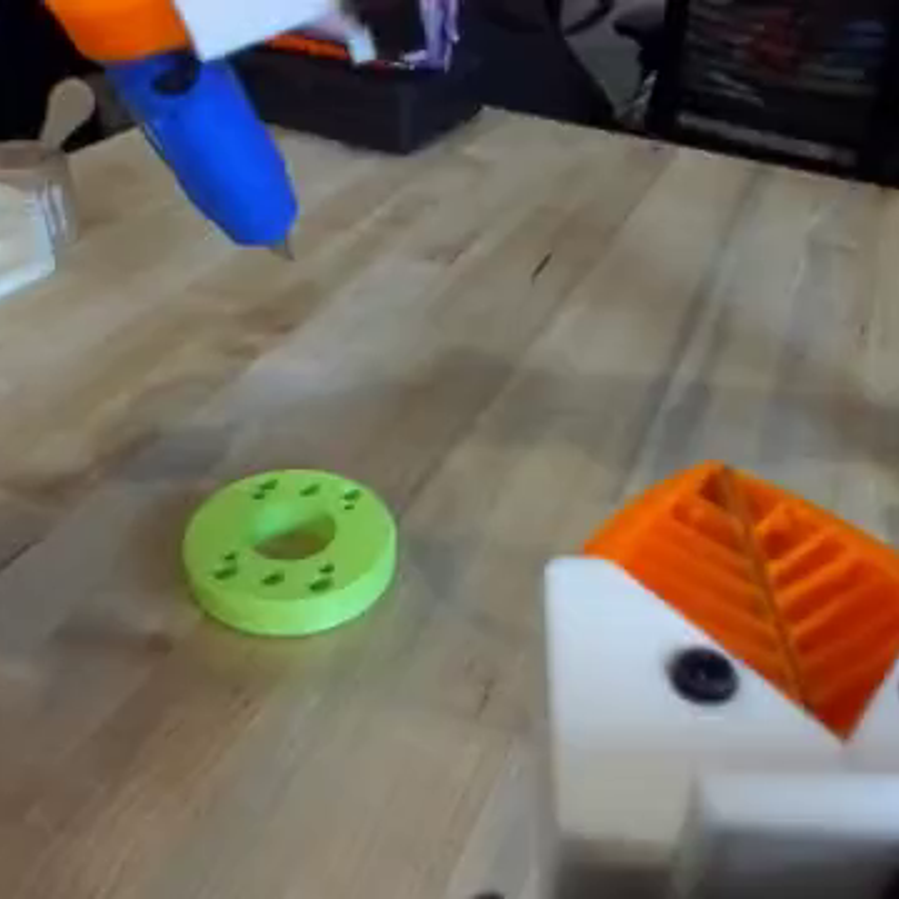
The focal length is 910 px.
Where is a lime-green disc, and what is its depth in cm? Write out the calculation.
Location: (290, 540)
Opposite edges: (183, 553), (395, 553)
Apparent size = 395 - 183 = 212 px
Actual size: about 8.8 cm
Depth = focal length * actual size / apparent size = 910 * 8.8 / 212 = 37.8 cm
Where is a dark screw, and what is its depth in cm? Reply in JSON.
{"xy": [700, 670], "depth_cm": 11.7}
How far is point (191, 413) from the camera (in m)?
0.49
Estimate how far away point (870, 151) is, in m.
1.84
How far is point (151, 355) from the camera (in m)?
0.53
